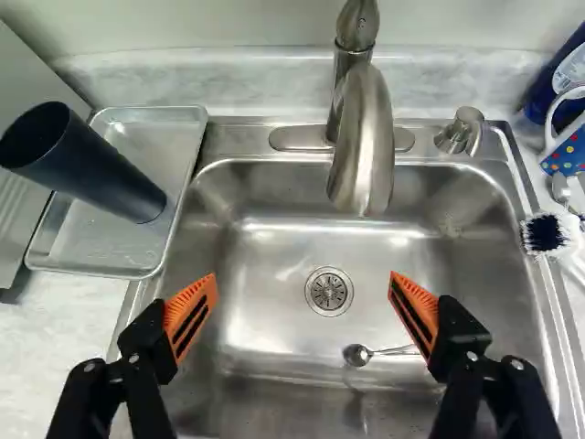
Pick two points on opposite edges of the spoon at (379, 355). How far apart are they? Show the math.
Real size: about 14.3 cm
Opposite edges: (343, 355), (410, 355)
Size in pixels = 410 - 343 = 67 px
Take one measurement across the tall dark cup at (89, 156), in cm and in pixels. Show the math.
Real size: about 7.7 cm
Opposite edges: (72, 195), (99, 135)
Size in pixels = sqrt((99 - 72)^2 + (195 - 135)^2) = 66 px
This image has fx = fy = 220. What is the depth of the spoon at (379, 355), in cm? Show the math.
Distance from the camera = focal length * real size / size in pixels = 220 * 14.3 / 67 = 47.0 cm
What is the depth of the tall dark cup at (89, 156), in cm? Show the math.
Distance from the camera = focal length * real size / size in pixels = 220 * 7.7 / 66 = 25.7 cm
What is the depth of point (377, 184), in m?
0.157
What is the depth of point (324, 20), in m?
0.321
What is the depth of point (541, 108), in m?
0.345
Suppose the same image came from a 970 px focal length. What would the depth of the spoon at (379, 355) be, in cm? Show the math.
Distance from the camera = focal length * real size / size in pixels = 970 * 14.3 / 67 = 207.0 cm
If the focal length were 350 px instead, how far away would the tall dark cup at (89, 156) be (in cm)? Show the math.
Distance from the camera = focal length * real size / size in pixels = 350 * 7.7 / 66 = 40.8 cm
